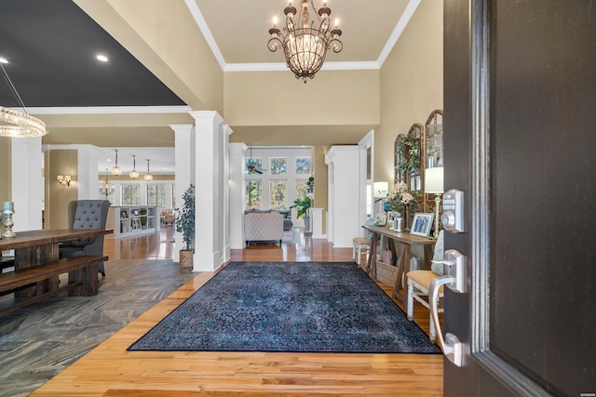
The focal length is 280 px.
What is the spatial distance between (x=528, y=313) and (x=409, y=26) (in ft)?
14.3

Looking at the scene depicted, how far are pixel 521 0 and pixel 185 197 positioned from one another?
5147mm

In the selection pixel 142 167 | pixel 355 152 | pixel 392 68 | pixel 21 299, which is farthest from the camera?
pixel 142 167

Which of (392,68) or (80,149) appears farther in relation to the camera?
(80,149)

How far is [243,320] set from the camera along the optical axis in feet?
8.70

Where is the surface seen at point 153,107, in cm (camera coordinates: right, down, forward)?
(-287, -181, 557)

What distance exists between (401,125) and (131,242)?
7763mm

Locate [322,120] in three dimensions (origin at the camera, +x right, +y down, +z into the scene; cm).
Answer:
(45, -144, 517)

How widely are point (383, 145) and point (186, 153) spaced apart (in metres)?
3.72

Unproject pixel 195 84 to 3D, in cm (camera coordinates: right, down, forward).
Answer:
(-140, -156, 382)

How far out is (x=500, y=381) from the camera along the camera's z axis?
19.8 inches

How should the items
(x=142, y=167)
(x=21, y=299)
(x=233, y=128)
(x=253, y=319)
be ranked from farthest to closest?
(x=142, y=167)
(x=233, y=128)
(x=21, y=299)
(x=253, y=319)

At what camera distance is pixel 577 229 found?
0.39 metres

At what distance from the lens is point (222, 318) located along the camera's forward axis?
2.69 metres

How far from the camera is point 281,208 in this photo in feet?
38.9

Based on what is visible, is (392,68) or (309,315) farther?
(392,68)

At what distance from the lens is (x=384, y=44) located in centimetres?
454

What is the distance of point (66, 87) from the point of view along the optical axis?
4711 mm

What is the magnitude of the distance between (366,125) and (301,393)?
449 centimetres

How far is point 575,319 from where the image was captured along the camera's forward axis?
0.39 m

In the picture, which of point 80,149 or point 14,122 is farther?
point 80,149

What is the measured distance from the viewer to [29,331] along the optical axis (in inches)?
97.1

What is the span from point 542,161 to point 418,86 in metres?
3.54
